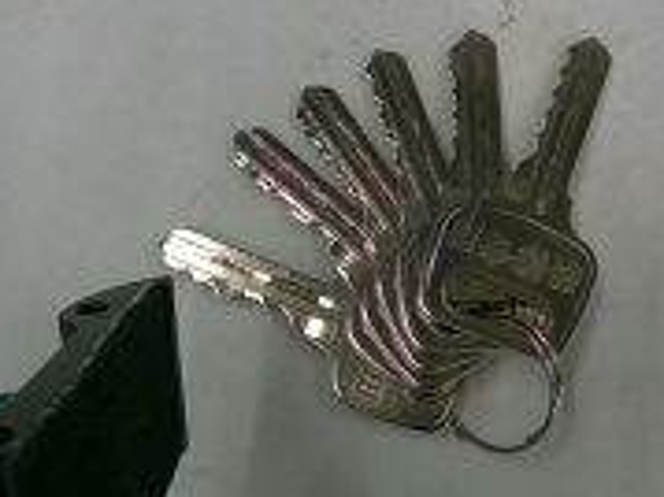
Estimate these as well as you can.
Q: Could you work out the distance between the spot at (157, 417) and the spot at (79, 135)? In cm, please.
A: 6.1
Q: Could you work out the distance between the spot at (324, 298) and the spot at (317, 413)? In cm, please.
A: 1.8
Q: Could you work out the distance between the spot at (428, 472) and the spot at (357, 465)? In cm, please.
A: 1.1
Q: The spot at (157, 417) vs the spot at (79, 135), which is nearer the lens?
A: spot at (157, 417)
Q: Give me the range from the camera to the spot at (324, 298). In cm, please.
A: 12.5
